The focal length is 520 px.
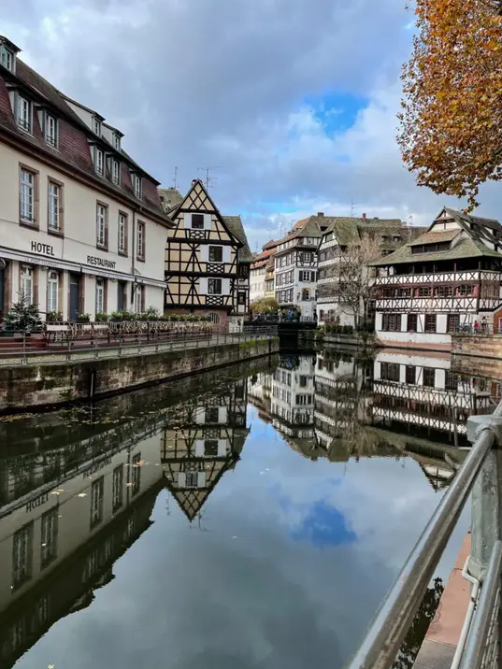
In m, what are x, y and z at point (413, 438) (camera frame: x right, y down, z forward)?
(4.50, 2.88, 14.36)

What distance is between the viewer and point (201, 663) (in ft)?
15.7

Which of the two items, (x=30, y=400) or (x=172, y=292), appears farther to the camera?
(x=172, y=292)

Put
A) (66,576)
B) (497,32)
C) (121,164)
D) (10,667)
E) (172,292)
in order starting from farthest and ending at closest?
(172,292), (121,164), (497,32), (66,576), (10,667)

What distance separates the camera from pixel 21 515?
7.68 m

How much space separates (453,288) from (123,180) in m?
30.2

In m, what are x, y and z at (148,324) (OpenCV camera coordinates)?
(-4.65, -0.45, 23.54)

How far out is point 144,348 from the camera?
20738 mm

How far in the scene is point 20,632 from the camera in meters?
5.10

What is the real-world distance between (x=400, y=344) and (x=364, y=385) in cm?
2589

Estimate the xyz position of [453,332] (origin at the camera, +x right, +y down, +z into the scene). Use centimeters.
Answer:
(1721, -20, 4392)

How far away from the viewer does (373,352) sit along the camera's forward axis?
152ft

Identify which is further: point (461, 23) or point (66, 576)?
point (461, 23)

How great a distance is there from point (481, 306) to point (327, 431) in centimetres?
3245

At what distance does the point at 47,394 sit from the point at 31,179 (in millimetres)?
9318

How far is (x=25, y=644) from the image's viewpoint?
4.95 meters

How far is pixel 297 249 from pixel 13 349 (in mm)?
57265

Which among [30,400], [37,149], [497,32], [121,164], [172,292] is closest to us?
[497,32]

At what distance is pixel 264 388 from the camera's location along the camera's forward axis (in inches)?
925

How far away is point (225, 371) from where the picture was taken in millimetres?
28048

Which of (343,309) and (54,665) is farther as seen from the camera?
(343,309)

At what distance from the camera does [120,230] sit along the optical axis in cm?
2671

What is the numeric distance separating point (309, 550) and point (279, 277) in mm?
70892
